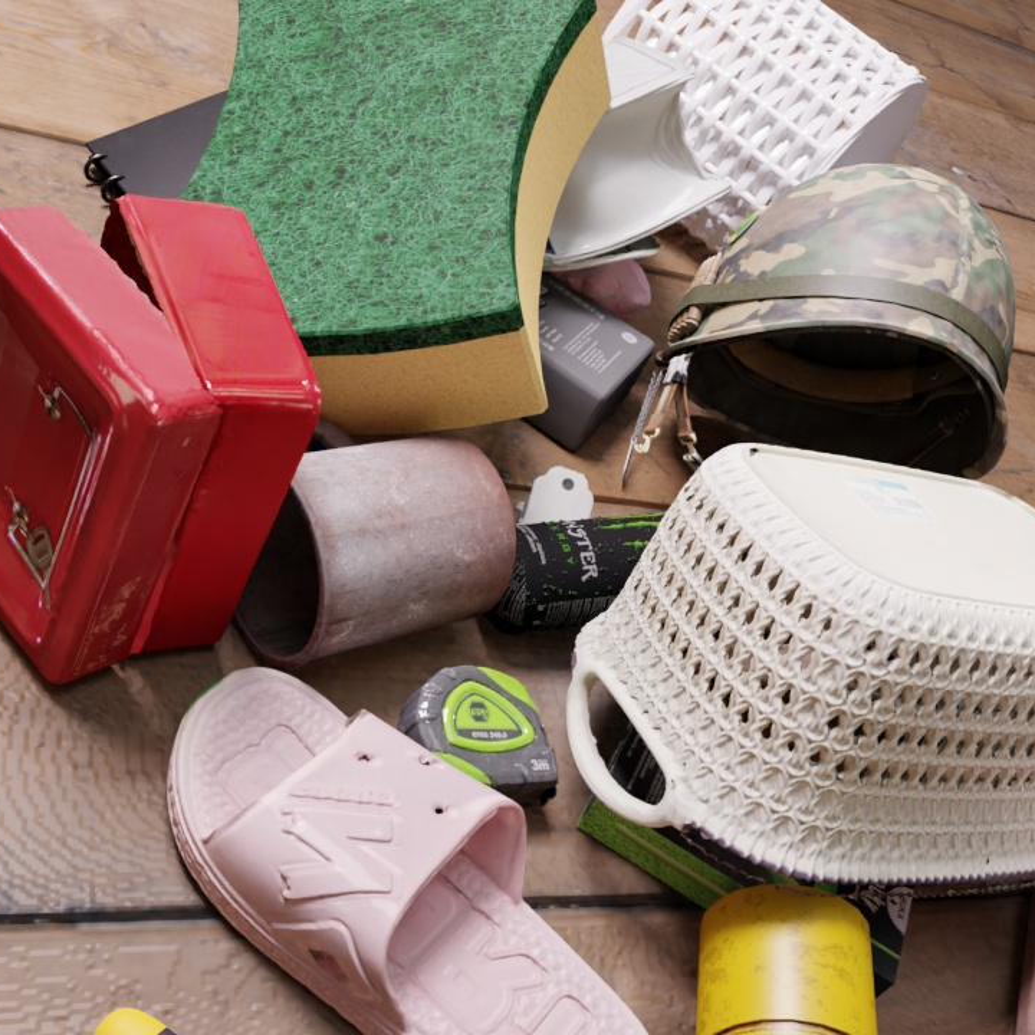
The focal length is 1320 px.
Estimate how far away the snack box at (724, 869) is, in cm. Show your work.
Edge pixels: (593, 799), (894, 981)
Physical span: about 16.0 cm
Apparent span = sqrt((894 - 593)^2 + (981 - 799)^2) = 352 px
Distance from the camera = focal length * physical span / apparent span = 1320 * 16.0 / 352 = 60.0 cm
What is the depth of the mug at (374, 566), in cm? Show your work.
Edge pixels: (256, 561), (515, 559)
Physical span: about 11.6 cm
Apparent span = sqrt((515 - 256)^2 + (561 - 559)^2) = 259 px
Distance from the camera = focal length * physical span / apparent span = 1320 * 11.6 / 259 = 59.1 cm
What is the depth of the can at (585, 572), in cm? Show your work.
Edge pixels: (488, 618), (662, 515)
Physical span: about 10.1 cm
Apparent span = sqrt((662 - 488)^2 + (618 - 515)^2) = 202 px
Distance from the camera = focal length * physical span / apparent span = 1320 * 10.1 / 202 = 66.0 cm
